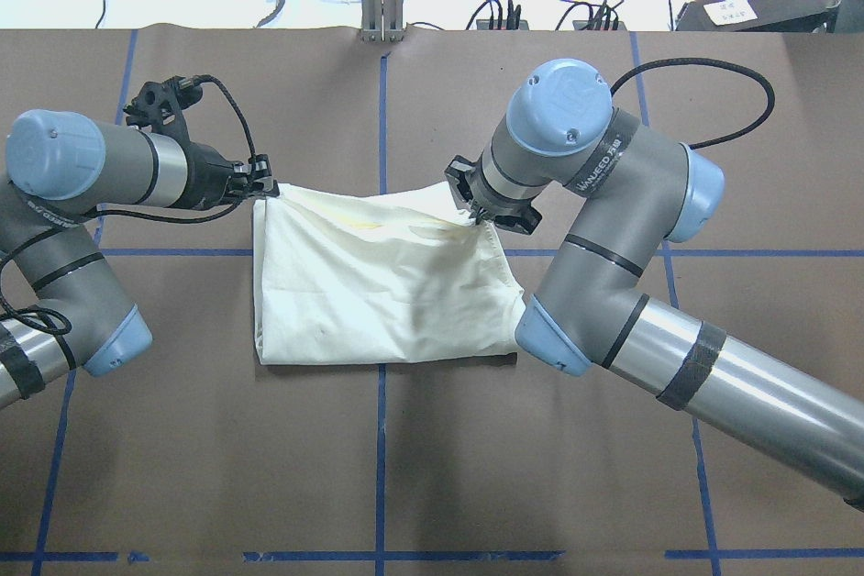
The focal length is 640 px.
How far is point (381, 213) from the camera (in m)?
0.85
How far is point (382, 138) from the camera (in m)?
0.97
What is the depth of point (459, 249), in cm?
86.2
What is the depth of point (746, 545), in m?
0.77
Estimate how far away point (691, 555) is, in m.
0.76
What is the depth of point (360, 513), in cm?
77.0
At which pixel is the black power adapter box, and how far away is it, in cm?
(694, 16), 112.0 cm
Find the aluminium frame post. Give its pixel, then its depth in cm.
(382, 20), 99.2 cm
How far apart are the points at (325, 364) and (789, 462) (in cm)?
52.0
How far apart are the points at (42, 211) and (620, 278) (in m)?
0.53
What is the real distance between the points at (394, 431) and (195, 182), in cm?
37.7
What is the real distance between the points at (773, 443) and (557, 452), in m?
0.31
